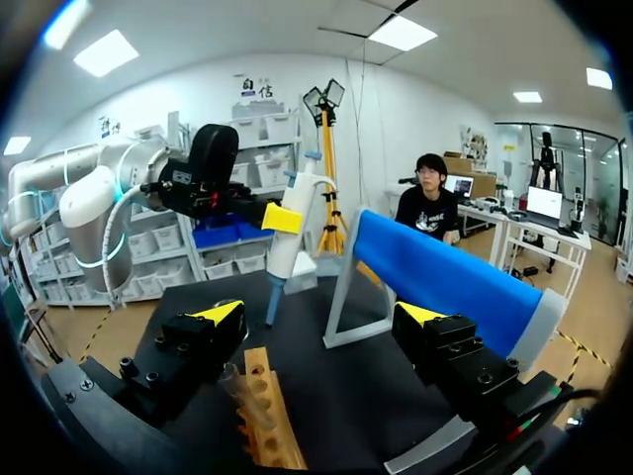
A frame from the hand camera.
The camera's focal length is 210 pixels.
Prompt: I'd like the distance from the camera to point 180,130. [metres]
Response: 1.58 m

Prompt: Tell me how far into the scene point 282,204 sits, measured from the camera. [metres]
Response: 0.22 m

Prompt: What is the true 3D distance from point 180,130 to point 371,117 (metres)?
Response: 2.32 m

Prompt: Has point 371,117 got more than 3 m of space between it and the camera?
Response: no

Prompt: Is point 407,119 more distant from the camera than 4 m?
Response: no

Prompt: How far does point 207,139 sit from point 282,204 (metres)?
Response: 0.11 m

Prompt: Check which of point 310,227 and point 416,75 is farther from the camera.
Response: point 416,75

